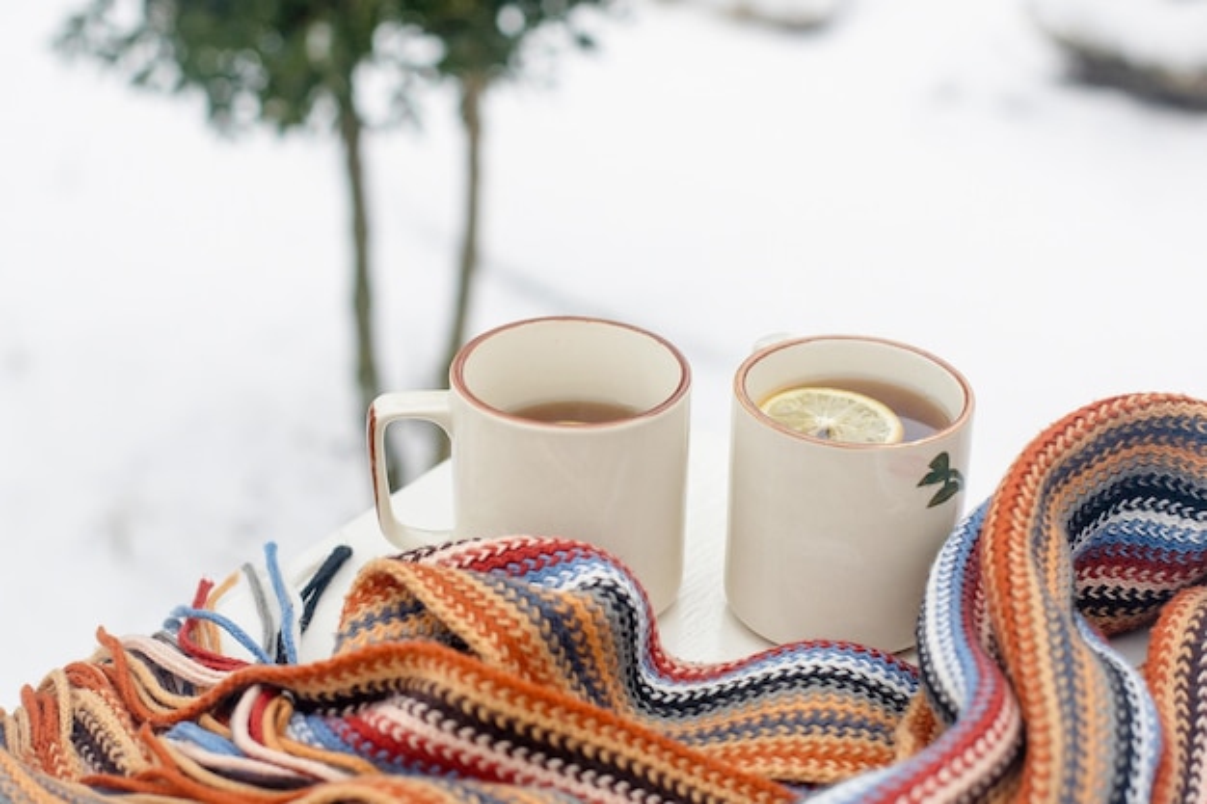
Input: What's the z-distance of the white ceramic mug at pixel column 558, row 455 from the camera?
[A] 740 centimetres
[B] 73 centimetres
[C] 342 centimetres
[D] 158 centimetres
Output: [B]
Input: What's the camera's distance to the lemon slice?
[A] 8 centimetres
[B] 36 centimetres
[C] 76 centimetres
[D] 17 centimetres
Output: [C]
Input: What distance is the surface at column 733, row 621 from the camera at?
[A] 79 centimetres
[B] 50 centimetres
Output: [A]
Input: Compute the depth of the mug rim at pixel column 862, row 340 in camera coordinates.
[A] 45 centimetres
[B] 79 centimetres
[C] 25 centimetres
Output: [B]
